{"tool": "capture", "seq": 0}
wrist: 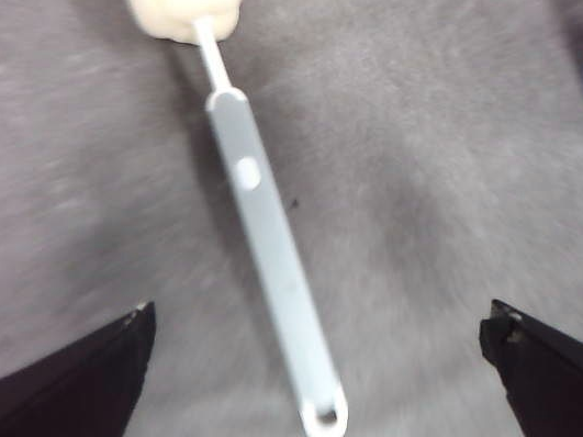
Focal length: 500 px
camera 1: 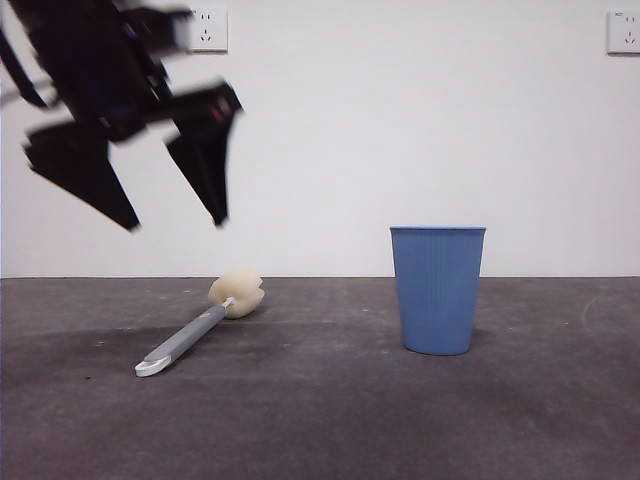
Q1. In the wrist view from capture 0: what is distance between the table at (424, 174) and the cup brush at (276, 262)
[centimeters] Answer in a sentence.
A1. They're about 9.1 cm apart.

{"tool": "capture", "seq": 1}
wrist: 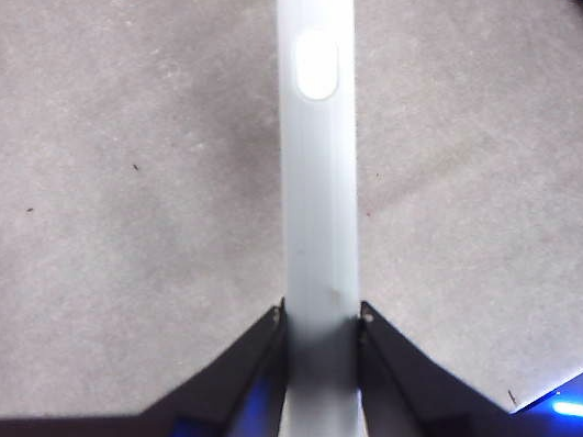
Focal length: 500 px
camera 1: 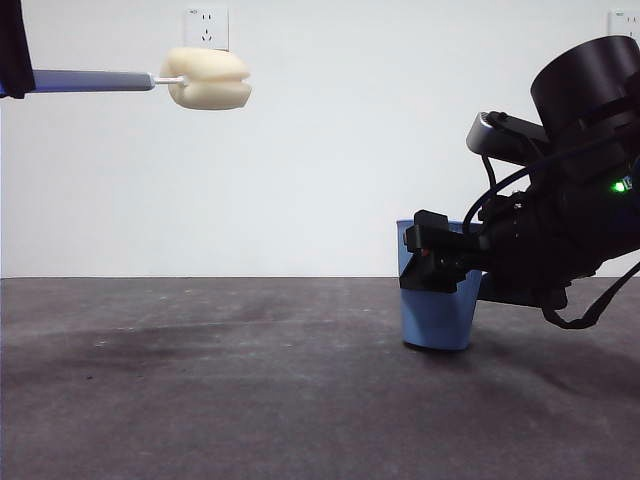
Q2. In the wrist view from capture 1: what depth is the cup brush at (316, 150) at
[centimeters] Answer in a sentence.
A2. I'd estimate 11.5 cm.

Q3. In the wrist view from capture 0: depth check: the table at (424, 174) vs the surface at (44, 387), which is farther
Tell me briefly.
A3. The table at (424, 174), by depth.

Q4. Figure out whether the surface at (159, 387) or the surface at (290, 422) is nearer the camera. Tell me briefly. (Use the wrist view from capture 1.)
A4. Looks like the surface at (290, 422).

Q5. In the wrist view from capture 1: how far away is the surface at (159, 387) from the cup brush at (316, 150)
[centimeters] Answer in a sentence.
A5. I get 24.6 cm.

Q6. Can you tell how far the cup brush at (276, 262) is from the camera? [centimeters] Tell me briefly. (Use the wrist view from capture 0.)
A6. 23.0 cm from the camera.

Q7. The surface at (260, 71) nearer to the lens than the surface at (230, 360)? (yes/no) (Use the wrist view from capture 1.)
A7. No.

